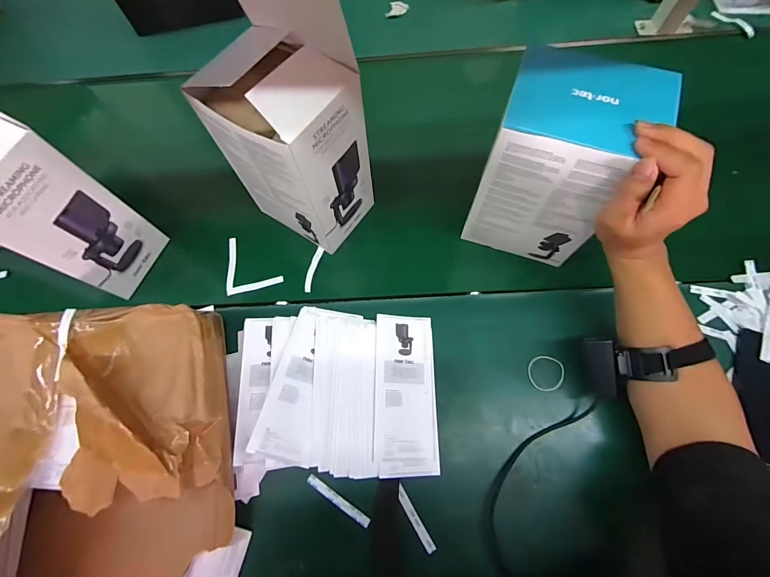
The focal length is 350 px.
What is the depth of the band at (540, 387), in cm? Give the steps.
Endpoints: (527, 373), (565, 373)
True span: about 4.9 cm
Span in the image = 565 - 527 = 38 px
Depth = focal length * true span / span in the image = 350 * 4.9 / 38 = 45.1 cm
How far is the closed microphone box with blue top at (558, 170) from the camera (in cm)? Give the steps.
Endpoints: (610, 60), (540, 262)
True span: about 26.3 cm
Span in the image = sqrt((610 - 540)^2 + (262 - 60)^2) = 214 px
Depth = focal length * true span / span in the image = 350 * 26.3 / 214 = 43.0 cm
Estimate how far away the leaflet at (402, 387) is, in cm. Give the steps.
Endpoints: (406, 317), (406, 477)
True span: about 20.4 cm
Span in the image = 477 - 317 = 160 px
Depth = focal length * true span / span in the image = 350 * 20.4 / 160 = 44.6 cm
